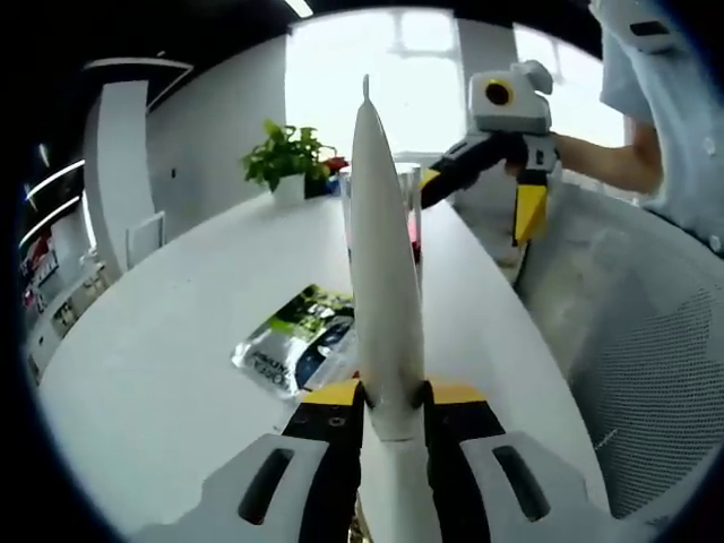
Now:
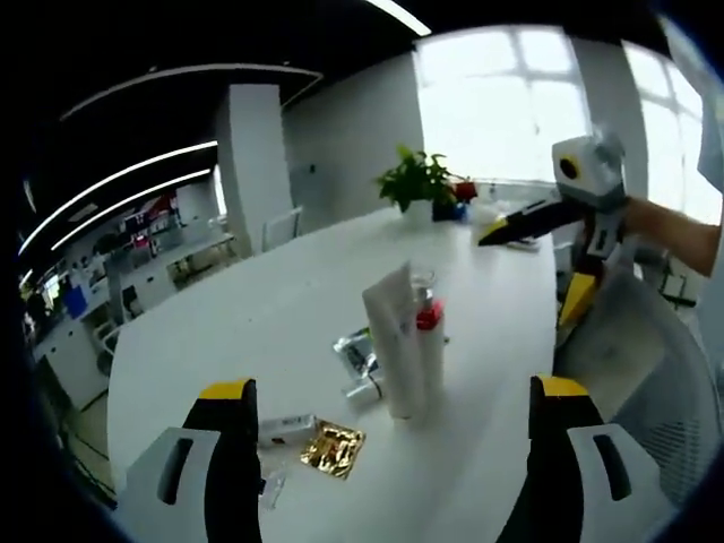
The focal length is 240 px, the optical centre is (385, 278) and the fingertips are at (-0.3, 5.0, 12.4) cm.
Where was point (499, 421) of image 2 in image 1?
[501, 359]
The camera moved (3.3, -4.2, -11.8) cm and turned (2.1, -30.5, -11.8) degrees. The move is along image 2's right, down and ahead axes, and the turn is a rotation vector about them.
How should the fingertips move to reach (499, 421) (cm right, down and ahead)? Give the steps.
Same point in image 1: (501, 359)
Lens distortion: large, but it has little effect on this depth
Without the rotation = (501, 359) rotated by (-2.1, 30.5, 11.8) degrees = (708, 474)
Shift in x = 708 - 499 = 209 px
Pixels from centre = 708 - 385 = 323 px
Depth = (focal length * move right - pixels from centre * move ahead) / shift = (240 * 3.3 - 323 * (-11.8)) / 209 = (792 - (-3811.4)) / 209 = 4603.4 / 209 = 22.0 cm
Right of the camera ≈ 13.3 cm
Down from the camera ≈ 16.7 cm
From the fingertips = (right, down, depth) - fingertips = (13.3, 16.7, 22.0) - (-0.3, 5.0, 12.4) = (13.6, 11.7, 9.6) cm
Between the fingers? no
